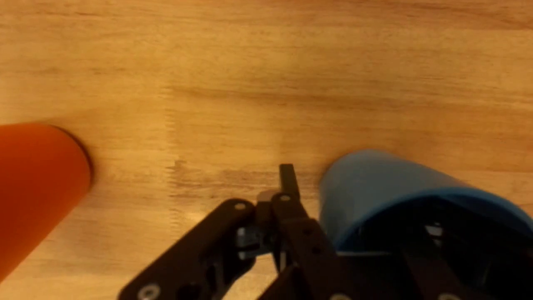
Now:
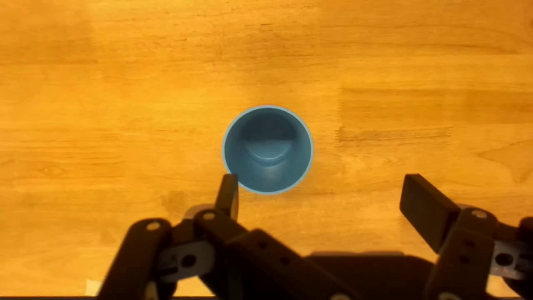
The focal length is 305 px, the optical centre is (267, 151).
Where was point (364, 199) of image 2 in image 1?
hidden
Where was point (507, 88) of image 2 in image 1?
[503, 104]
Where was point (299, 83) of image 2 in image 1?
[86, 73]
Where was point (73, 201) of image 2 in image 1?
out of view
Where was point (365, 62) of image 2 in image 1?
[215, 37]
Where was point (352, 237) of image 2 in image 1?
out of view
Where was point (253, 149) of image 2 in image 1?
hidden
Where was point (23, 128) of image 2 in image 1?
out of view
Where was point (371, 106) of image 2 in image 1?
[233, 125]
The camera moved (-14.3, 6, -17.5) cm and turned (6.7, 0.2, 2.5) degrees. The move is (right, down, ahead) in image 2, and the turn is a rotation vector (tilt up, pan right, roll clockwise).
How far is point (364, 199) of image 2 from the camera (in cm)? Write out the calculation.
Match in image 1: hidden, so can't triangulate
Depth by eye ≈ 38.0 cm
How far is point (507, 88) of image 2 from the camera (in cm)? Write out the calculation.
Match in image 1: (503, 104)
Lens distortion: small
Corrected for the turn = (503, 104) rotated by (-6.7, -0.2, -2.5) degrees = (497, 130)
Shift in y = 130 - 88 = 42 px
Pixels from centre = 130 - 151 = -21 px
Depth = (focal length × move down - pixels from centre × move ahead) / shift = (305 × 6 - (-21) × (-17.5)) / 42 = (1830 - 367.5) / 42 = 1462.5 / 42 = 34.8 cm
